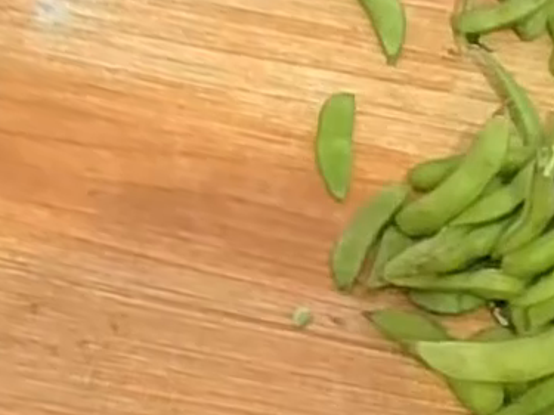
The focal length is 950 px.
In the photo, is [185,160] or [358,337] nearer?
[358,337]

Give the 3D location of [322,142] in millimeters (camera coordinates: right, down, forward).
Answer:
(17, -24, 348)

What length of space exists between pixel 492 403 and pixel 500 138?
0.289 feet

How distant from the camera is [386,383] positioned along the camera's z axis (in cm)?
29.9

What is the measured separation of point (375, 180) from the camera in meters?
0.341

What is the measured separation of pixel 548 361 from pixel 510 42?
146 millimetres

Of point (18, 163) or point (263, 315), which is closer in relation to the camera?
point (263, 315)

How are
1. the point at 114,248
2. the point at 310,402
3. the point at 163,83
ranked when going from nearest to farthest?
the point at 310,402, the point at 114,248, the point at 163,83

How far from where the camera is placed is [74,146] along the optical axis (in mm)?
351

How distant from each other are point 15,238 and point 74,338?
4.3 cm

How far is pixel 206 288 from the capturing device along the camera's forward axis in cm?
32.0

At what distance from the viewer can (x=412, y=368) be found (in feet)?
0.987

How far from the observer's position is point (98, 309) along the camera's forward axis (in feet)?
1.045

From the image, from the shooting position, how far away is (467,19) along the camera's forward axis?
37.1 centimetres

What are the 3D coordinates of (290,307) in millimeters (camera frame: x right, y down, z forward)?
(5, 33, 316)

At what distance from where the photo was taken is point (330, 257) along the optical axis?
1.065ft

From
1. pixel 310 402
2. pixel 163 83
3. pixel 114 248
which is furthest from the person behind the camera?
pixel 163 83

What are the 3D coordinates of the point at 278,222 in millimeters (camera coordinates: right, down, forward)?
(1, 5, 333)

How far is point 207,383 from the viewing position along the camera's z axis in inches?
11.92

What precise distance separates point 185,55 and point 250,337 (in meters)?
0.121

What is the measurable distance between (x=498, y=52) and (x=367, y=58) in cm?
5.2

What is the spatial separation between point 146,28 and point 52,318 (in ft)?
0.410
